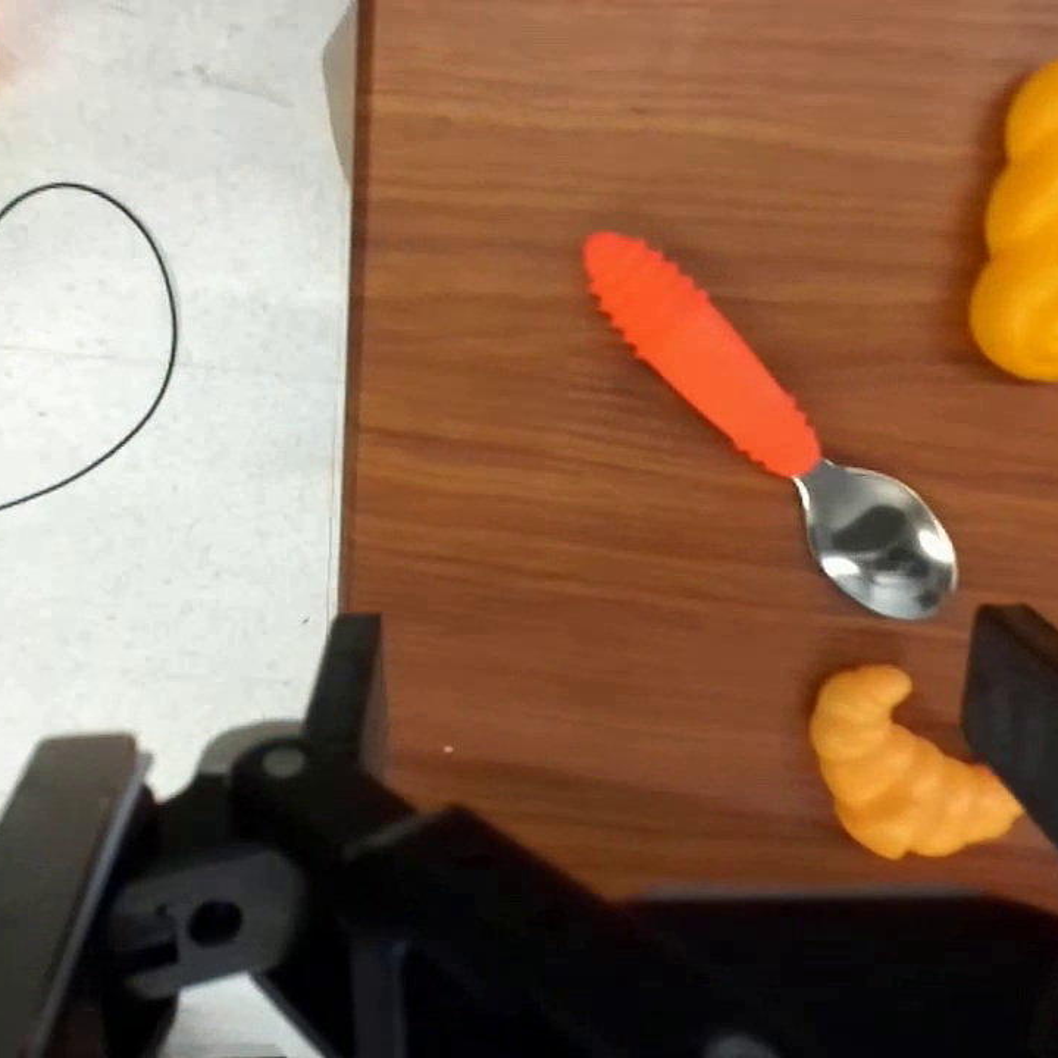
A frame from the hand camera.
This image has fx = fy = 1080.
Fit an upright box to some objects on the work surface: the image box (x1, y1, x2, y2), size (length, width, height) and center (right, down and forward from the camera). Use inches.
1. spoon with red handle: [585, 232, 958, 619]; [5.3, 1.2, 0.6]; [2.6, -1.1, 11.4] in

